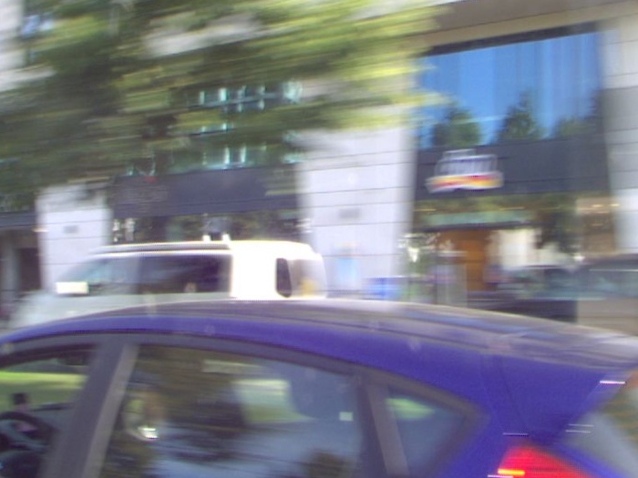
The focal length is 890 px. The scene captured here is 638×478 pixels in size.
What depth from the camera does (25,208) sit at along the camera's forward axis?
35.9ft

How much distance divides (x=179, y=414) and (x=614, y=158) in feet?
20.7

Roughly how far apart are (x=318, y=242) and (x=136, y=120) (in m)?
13.3

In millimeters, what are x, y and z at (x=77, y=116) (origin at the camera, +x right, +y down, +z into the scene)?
(-2548, -1239, 9392)

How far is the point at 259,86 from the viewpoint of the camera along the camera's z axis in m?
9.59

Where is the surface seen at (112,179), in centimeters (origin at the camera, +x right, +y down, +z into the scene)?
(-248, -68, 1065)

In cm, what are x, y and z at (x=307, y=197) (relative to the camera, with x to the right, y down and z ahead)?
(-36, -109, 2476)

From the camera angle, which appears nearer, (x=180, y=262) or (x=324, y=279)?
(x=180, y=262)

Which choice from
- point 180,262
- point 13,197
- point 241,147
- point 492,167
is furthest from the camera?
point 492,167

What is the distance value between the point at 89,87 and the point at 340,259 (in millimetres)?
13167

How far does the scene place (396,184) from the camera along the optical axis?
76.9ft

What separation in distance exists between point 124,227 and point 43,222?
313 cm

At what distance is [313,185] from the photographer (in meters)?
24.7

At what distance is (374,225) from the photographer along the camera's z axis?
23.7m

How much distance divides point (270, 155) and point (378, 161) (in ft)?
43.9

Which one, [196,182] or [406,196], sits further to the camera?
[196,182]

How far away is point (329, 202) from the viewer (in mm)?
24395

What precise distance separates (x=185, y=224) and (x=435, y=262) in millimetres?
9776

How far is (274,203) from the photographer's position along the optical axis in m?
25.5

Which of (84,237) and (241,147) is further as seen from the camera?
(84,237)

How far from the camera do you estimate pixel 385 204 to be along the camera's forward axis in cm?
2357

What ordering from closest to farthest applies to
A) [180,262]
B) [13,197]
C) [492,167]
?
1. [13,197]
2. [180,262]
3. [492,167]

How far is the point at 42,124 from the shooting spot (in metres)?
8.78
